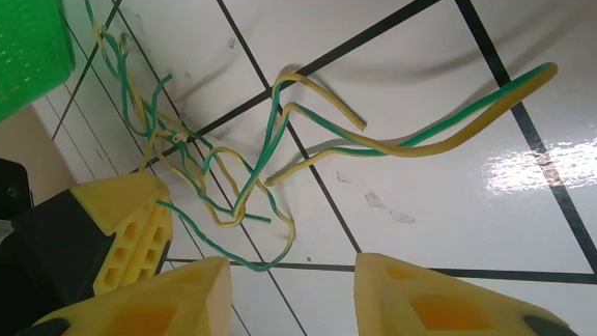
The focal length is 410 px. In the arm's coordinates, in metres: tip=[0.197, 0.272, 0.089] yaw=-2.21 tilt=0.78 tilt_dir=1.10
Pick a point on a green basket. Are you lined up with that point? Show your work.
Green basket: at (12, 55)
Going straight down, the gripper lands at: (448, 135)
Error right in the image ≈ -0.310 m
Error up in the image ≈ -0.041 m, ignoring height (the point only appears above the landing spot because of the viewpoint)
Image right, in the arm's axes = (cos(yaw), sin(yaw)) = (cos(-2.21), sin(-2.21)) = (-0.597, -0.803)
Image up, in the arm's axes = (-sin(yaw), cos(yaw)) = (0.803, -0.597)
Move = error right × image right + error up × image up = -0.310 × (-0.597, -0.803) + (-0.041) × (0.803, -0.597) = (0.152, 0.273) m
Goal = tip + move = (0.197, 0.272) + (0.152, 0.273) = (0.349, 0.545) m
Distance to move = √(0.152² + 0.273²) = 0.312 m
Lined up (within 0.02 m)? 0.312 ≥ 0.02, so no
